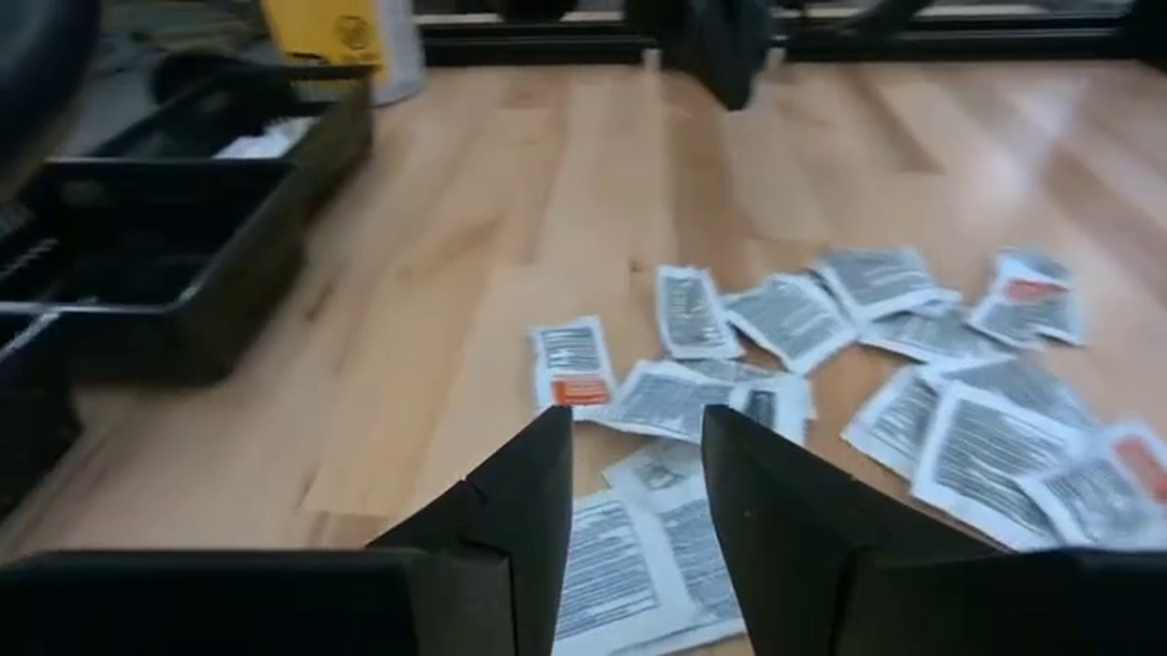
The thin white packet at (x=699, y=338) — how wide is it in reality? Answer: 3.0 centimeters
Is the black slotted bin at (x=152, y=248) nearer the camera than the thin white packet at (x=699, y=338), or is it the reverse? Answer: the thin white packet
